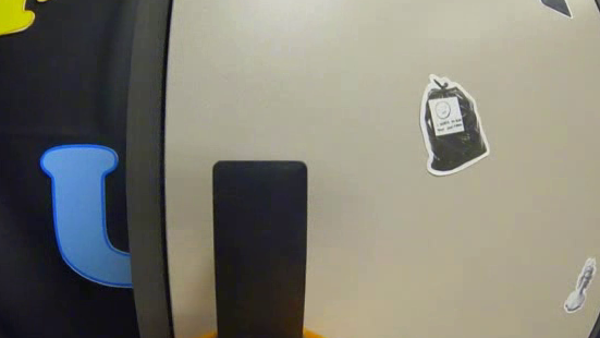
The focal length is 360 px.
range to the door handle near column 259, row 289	11 centimetres
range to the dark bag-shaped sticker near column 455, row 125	17 centimetres
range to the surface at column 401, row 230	16 centimetres
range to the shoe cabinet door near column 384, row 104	16 centimetres
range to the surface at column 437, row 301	17 centimetres
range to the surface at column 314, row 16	15 centimetres
